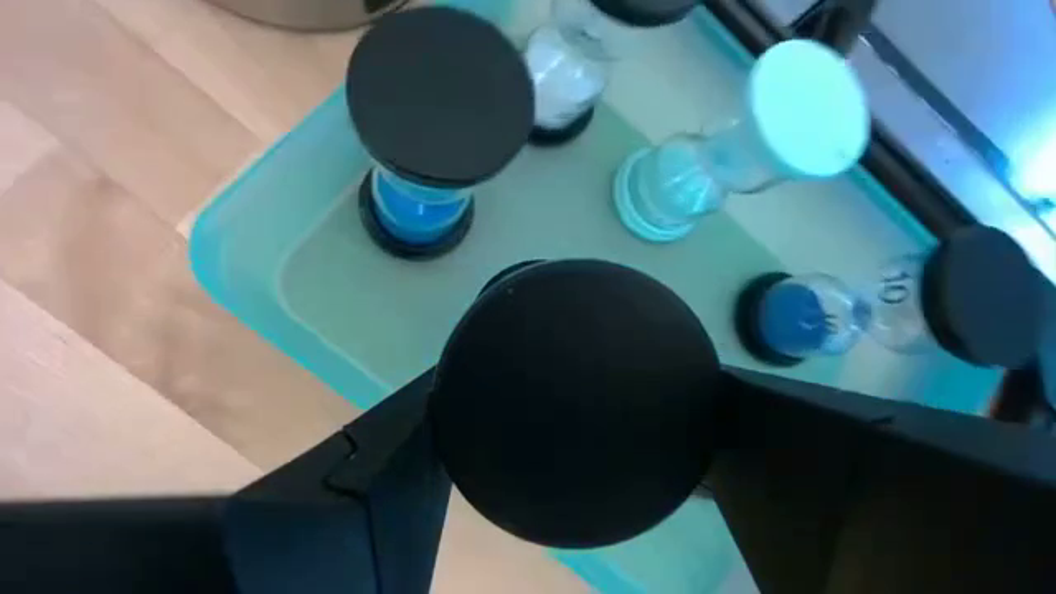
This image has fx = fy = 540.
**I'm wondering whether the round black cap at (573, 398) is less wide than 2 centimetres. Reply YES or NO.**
NO.

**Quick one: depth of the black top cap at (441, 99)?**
It's 12.9 centimetres away.

